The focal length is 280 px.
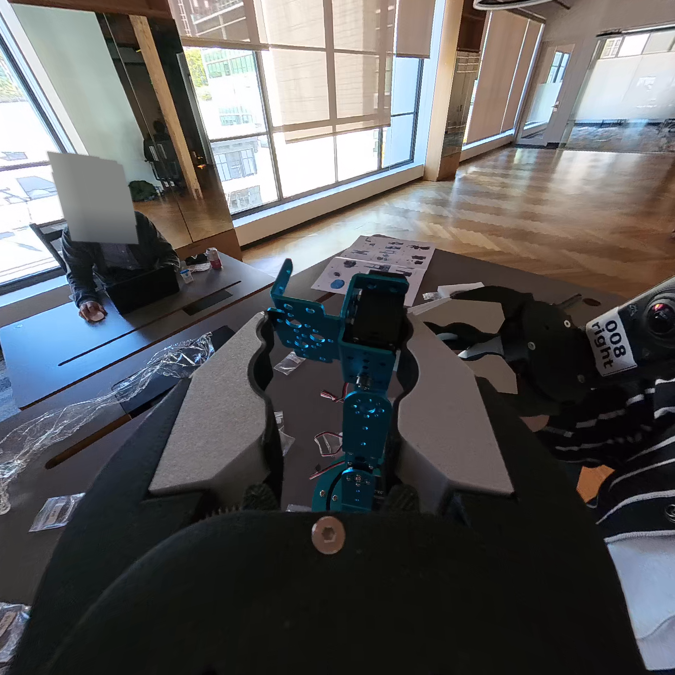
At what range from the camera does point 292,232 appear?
13.620 ft

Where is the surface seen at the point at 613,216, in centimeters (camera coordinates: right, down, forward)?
(378.7, -165.8, 388.8)

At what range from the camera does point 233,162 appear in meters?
3.481

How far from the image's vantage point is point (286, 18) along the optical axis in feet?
10.523

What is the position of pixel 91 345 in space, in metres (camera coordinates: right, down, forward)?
(-1.128, 0.036, 1.299)

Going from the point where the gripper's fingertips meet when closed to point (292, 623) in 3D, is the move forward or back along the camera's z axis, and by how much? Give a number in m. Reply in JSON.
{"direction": "back", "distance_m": 0.112}

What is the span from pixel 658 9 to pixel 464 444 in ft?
27.796

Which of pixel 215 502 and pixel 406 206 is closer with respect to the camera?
pixel 215 502

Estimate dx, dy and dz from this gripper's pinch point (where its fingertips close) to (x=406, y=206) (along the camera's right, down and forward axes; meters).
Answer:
(1.154, -2.178, 4.601)

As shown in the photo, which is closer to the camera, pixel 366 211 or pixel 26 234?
pixel 26 234

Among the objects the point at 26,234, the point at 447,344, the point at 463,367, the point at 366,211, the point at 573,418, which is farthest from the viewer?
the point at 366,211

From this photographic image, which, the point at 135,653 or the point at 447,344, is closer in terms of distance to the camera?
the point at 135,653

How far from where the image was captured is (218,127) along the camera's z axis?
319.7cm

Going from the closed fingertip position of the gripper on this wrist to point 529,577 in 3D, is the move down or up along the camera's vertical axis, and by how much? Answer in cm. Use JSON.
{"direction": "down", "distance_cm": 5.3}

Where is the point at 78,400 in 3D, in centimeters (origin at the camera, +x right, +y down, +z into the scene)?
(-48.0, 11.8, 52.5)

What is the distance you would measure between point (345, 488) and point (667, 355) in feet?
0.697

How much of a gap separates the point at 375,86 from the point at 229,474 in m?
5.981

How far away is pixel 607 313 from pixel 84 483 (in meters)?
0.630

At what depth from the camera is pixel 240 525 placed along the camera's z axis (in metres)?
0.052

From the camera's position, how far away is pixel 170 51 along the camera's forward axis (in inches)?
85.65

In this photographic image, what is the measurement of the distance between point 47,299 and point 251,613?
345.9 centimetres

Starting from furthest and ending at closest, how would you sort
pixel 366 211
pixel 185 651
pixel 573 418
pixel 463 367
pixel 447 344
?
pixel 366 211, pixel 573 418, pixel 447 344, pixel 463 367, pixel 185 651

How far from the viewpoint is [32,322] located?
4.840 ft

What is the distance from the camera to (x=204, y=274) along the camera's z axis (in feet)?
5.883

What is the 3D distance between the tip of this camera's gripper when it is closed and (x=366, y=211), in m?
5.000

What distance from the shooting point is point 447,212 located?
440.5 cm

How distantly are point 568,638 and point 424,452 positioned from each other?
0.111 feet
